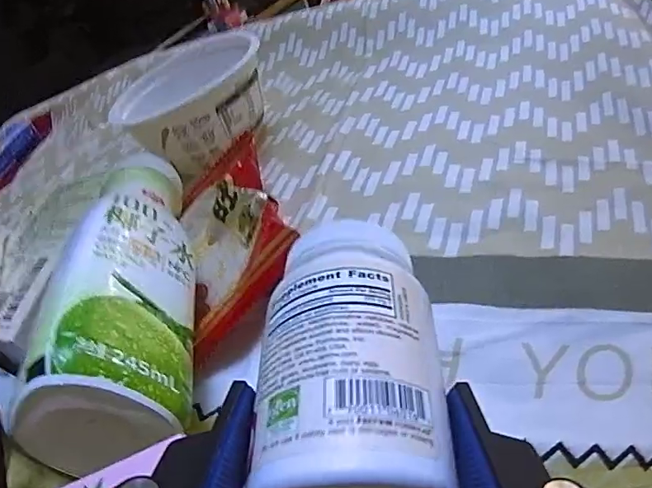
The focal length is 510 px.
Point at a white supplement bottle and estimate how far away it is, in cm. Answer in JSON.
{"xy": [351, 465], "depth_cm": 8.8}
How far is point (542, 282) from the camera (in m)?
0.165
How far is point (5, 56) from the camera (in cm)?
127.2
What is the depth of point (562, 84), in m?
0.234
